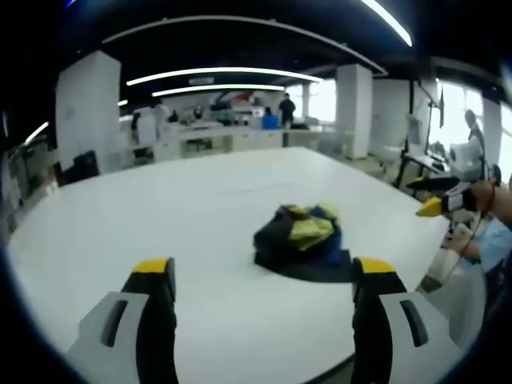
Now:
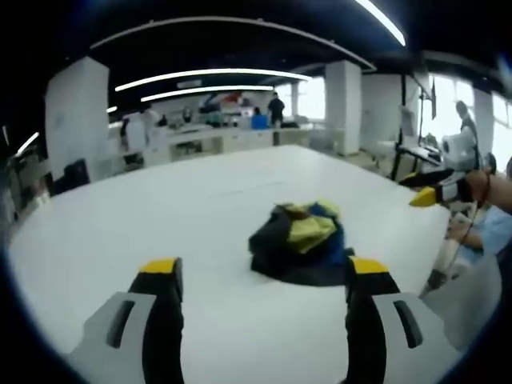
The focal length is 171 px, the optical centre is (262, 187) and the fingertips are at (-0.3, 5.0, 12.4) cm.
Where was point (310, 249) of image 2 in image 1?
[308, 247]
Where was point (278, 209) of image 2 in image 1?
[282, 209]
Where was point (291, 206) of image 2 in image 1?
[294, 207]
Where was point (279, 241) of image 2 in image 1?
[282, 238]
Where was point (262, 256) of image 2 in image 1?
[266, 251]
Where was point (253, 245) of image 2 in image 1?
[257, 241]
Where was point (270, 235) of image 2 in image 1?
[274, 233]
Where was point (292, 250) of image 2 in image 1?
[295, 248]
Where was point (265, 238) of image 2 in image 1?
[269, 235]
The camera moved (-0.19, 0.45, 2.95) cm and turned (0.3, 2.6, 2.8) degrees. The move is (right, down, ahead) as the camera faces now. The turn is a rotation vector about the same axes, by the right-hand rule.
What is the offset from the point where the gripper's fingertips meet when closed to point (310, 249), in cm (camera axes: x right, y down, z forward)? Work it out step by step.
In image 1: (308, 247)
Lens distortion: small
With the camera's turn undone = (308, 247) rotated by (-0.3, -2.6, -2.8) degrees = (303, 245)
Shift in x = 303 - 310 = -7 px, too small to triangulate
Depth by eye ≈ 28.5 cm
Right of the camera ≈ 8.6 cm
Down from the camera ≈ 11.1 cm
Offset = (right, down, depth) - fingertips = (8.6, 11.1, 28.5) - (-0.3, 5.0, 12.4) = (8.9, 6.1, 16.1) cm
Would closing now pinch that exact spot? no
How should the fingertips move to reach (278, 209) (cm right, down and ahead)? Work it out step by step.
In image 1: (282, 209)
Lens distortion: small
With the camera's turn undone = (282, 209) rotated by (-0.3, -2.6, -2.8) degrees = (275, 209)
Shift in x = 275 - 278 = -3 px, too small to triangulate
Depth by eye ≈ 32.9 cm
Right of the camera = (x - centre x) · depth / focal length = (278 - 262) · 32.9 / 171 = 3.1 cm
Down from the camera = (y - centre y) · depth / focal length = (209 - 187) · 32.9 / 171 = 4.2 cm
Offset = (right, down, depth) - fingertips = (3.1, 4.2, 32.9) - (-0.3, 5.0, 12.4) = (3.4, -0.8, 20.5) cm
Would closing now pinch that exact spot? no
